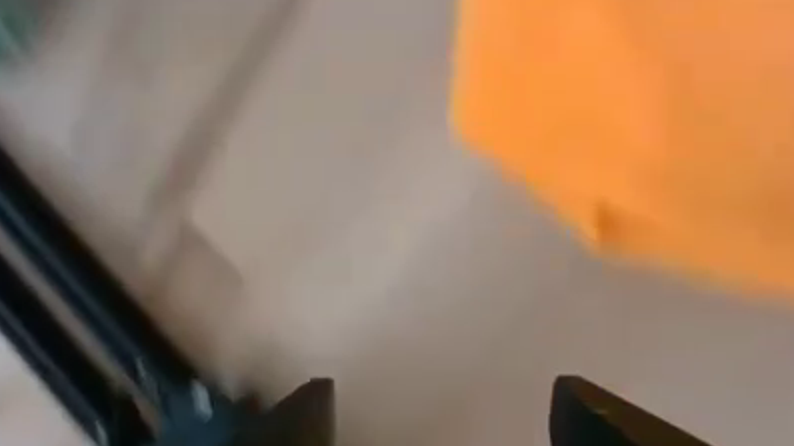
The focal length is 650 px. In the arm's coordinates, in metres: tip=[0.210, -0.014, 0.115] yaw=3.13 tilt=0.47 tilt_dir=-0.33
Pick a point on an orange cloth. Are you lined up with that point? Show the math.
Orange cloth: pixel (737, 93)
Spot straight below the gripper: (572, 285)
Error right in the picture ≈ 0.044 m
Error up in the picture ≈ 0.062 m
Picture right, in the arm's axes = (cos(yaw), sin(yaw)) = (cos(3.13), sin(3.13)) = (-1.000, 0.012)
Picture up, in the arm's axes = (-sin(yaw), cos(yaw)) = (-0.012, -1.000)
Move = error right × picture right + error up × picture up = 0.044 × (-1.000, 0.012) + 0.062 × (-0.012, -1.000) = (-0.045, -0.061) m
Target = tip + move = (0.210, -0.014) + (-0.045, -0.061) = (0.165, -0.075) m
Distance to move = √((-0.045)² + (-0.061)²) = 0.076 m
Lined up (within 0.02 m)? 0.076 ≥ 0.02, so no
